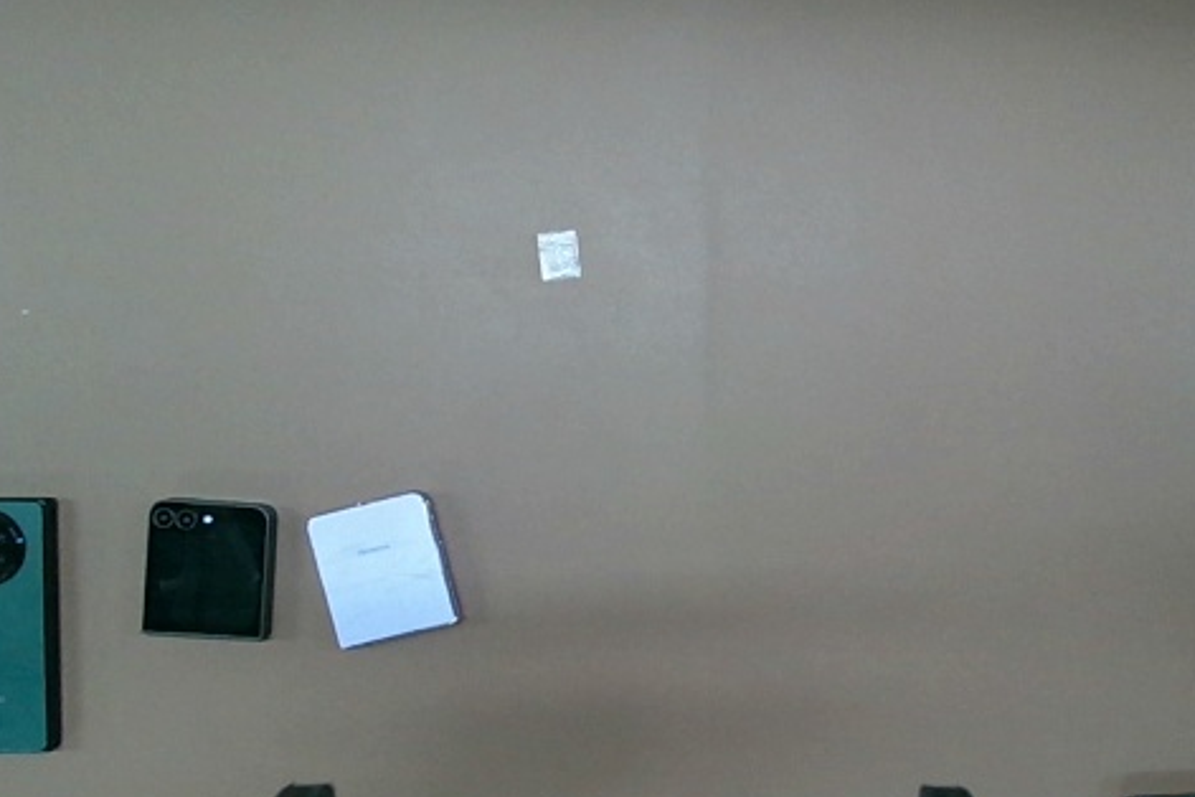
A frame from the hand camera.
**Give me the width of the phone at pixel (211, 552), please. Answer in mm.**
Around 76 mm.

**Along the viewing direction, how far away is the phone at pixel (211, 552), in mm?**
Around 598 mm.

